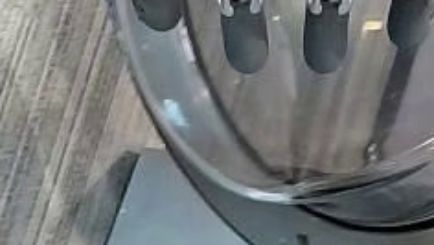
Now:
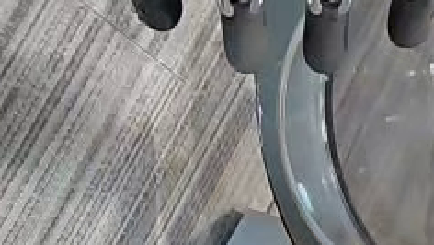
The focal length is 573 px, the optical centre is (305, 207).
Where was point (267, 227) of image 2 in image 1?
[165, 163]
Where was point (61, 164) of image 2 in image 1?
out of view
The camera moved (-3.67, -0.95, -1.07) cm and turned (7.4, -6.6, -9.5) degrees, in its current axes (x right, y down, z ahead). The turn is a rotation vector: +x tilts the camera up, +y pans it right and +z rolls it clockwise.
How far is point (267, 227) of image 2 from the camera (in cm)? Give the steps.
In image 1: (165, 163)
Lens distortion: small
Without the rotation = (165, 163) rotated by (-7.4, 6.6, 9.5) degrees = (236, 220)
Parallax in x = 236 − 267 = -31 px
Pixels from centre = 236 − 305 = -69 px
Depth = (focal length × move right − pixels from centre × move ahead) ÷ parallax = (573 × (-3.67) − (-69) × (-1.07)) ÷ (-31) = (-2102.91 − 73.83) ÷ (-31) = -2176.74 ÷ (-31) = 70.2 cm
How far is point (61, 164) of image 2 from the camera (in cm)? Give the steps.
In image 1: out of view, so can't triangulate
Estimated depth ≈ 64.0 cm
